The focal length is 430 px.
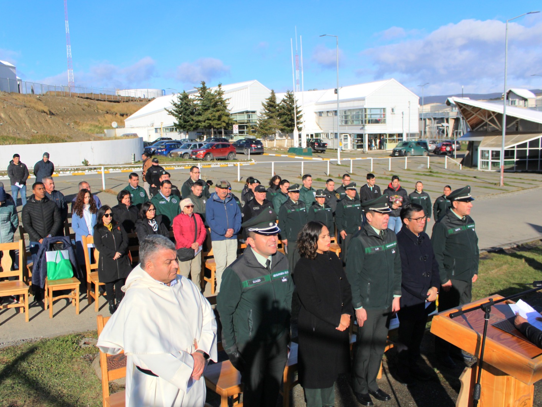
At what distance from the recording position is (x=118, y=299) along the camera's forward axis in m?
6.49

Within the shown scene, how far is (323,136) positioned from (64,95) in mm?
43482

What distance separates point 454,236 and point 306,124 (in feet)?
193

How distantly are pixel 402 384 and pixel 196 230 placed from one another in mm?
3704

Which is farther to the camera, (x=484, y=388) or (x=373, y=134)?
(x=373, y=134)

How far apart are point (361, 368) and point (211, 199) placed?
389 cm

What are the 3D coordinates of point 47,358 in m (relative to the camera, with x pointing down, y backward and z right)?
(1.75, -4.89, -2.53)

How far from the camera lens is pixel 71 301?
22.5 ft

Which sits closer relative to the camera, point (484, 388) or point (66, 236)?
point (484, 388)

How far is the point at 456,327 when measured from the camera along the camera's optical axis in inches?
136

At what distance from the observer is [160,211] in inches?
319

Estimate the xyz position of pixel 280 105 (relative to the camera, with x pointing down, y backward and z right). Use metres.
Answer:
(-12.13, -53.90, 1.22)

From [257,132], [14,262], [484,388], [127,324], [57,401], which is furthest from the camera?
[257,132]

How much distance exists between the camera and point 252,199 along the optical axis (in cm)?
893

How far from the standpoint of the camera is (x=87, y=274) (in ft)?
22.4

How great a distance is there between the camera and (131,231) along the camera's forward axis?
763cm

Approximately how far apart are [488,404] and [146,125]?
70012mm

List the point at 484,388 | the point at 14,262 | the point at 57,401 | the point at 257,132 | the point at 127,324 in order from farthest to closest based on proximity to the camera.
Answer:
1. the point at 257,132
2. the point at 14,262
3. the point at 57,401
4. the point at 484,388
5. the point at 127,324

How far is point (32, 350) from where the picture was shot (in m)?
5.05

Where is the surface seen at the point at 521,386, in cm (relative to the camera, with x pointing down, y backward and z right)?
(139, -333, 190)

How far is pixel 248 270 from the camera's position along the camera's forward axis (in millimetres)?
3480

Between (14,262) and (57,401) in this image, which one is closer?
(57,401)

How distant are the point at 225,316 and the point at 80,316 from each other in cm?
381
